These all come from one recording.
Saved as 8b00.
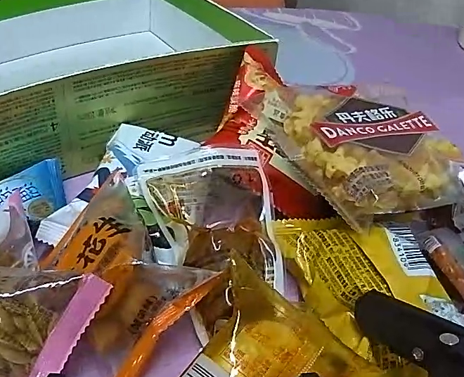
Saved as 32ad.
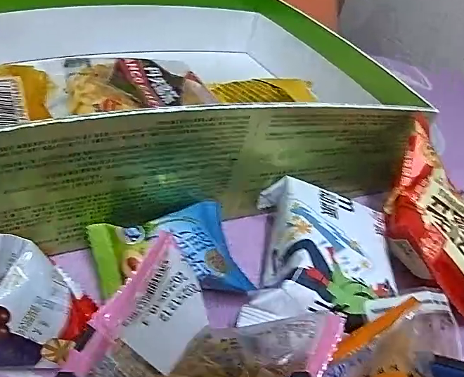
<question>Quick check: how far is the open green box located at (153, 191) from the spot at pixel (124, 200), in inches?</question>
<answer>0.5 inches.</answer>
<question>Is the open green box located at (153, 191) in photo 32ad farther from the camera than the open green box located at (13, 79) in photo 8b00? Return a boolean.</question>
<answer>False</answer>
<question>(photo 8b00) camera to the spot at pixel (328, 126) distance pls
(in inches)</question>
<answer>8.1 inches.</answer>
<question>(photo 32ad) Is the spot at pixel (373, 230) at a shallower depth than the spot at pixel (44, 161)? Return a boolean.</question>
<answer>False</answer>
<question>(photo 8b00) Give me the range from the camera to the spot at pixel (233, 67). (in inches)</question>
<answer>10.5 inches.</answer>
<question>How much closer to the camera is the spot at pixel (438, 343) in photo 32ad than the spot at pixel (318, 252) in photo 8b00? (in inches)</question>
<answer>1.7 inches.</answer>
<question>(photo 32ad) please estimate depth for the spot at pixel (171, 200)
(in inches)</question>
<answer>7.5 inches.</answer>
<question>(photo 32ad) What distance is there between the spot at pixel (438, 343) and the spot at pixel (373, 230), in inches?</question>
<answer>2.5 inches.</answer>
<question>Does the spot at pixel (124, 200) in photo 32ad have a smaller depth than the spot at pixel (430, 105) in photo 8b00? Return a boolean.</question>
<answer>True</answer>
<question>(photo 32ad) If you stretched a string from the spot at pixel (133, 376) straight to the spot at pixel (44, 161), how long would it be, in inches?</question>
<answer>3.2 inches.</answer>
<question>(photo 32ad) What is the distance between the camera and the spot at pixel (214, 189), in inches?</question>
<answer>7.9 inches.</answer>
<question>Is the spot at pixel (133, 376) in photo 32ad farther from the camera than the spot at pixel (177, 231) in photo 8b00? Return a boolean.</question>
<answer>False</answer>
